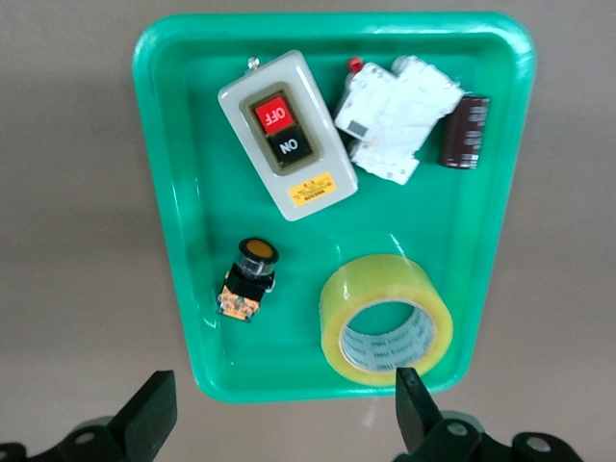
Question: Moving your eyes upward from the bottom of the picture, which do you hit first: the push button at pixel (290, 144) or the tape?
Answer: The tape.

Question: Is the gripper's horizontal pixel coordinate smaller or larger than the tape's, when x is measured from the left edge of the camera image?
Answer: Smaller.

